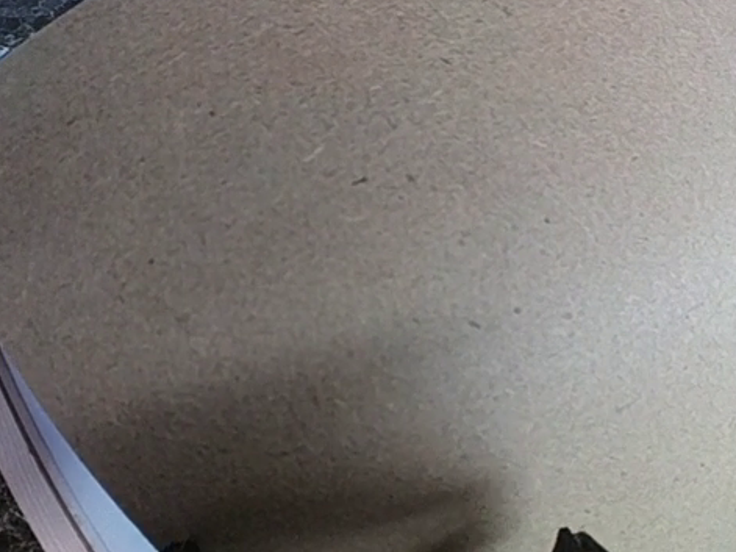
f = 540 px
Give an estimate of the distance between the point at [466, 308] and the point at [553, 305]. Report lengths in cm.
1.9
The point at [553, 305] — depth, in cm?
10.4
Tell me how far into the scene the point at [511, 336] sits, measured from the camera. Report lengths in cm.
10.2
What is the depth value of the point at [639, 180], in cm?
10.8
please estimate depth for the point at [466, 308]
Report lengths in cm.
10.0
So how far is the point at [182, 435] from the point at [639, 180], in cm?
10.9
